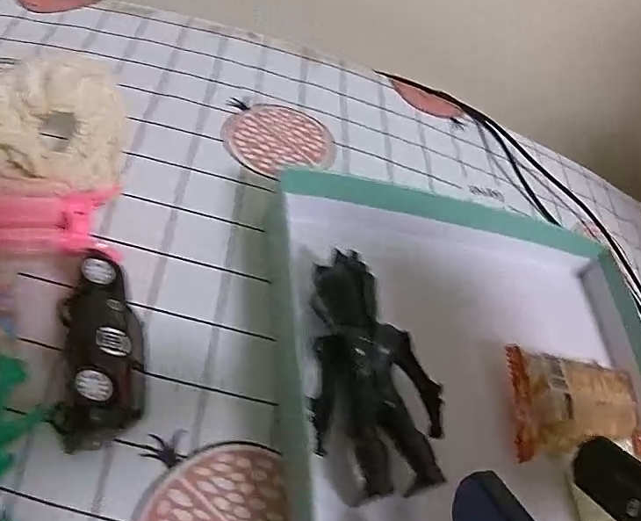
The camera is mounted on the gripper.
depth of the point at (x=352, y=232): 272 mm
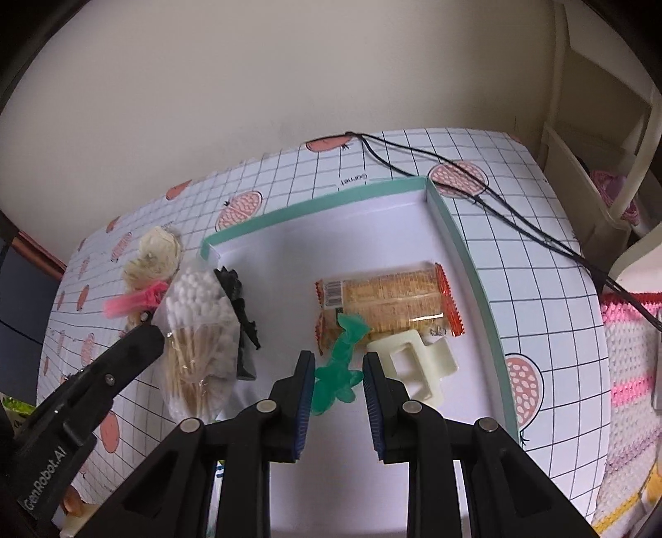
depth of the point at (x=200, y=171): 408 mm
